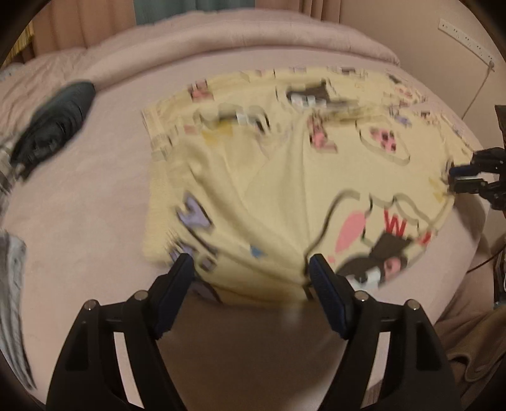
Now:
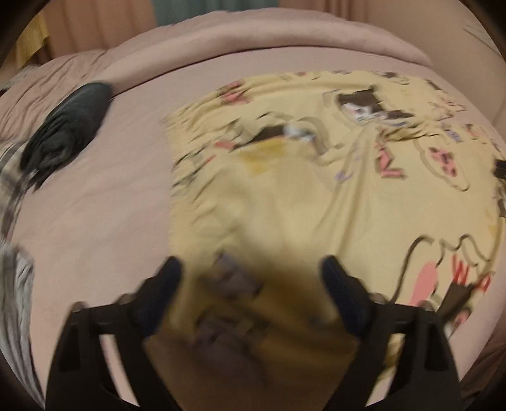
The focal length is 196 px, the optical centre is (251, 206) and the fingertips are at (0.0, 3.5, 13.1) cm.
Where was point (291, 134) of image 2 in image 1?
[241, 120]
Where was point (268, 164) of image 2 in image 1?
[221, 140]
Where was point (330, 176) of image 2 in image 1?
[269, 148]
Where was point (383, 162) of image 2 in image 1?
[317, 139]
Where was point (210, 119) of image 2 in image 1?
[180, 109]
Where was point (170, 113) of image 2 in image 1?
[147, 106]
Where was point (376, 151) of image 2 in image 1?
[312, 130]
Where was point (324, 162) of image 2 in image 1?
[266, 138]
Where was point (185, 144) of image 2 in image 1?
[160, 128]
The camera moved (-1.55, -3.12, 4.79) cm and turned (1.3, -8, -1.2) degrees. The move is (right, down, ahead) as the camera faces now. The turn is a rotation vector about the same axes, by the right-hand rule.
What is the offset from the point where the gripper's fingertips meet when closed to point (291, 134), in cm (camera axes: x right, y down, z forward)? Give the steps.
In image 1: (241, 120)
Lens distortion: too large to triangulate
Estimated depth ~ 17.0 cm
Right of the camera ~ 3.7 cm
Down from the camera ~ -6.7 cm
Offset = (right, down, depth) - fingertips = (3.7, -6.7, 17.0) - (0.0, 3.5, 13.1) = (3.7, -10.2, 3.9) cm
If I closed now, would that point be between the fingertips? no
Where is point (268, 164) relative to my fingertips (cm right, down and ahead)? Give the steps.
In image 1: (221, 140)
Lens distortion: too large to triangulate
Estimated depth ~ 14.7 cm
Right of the camera ~ 1.3 cm
Down from the camera ~ -3.3 cm
Offset = (right, down, depth) - fingertips = (1.3, -3.3, 14.7) - (0.0, 3.5, 13.1) = (1.3, -6.8, 1.6) cm
If I closed now, would that point be between the fingertips? no
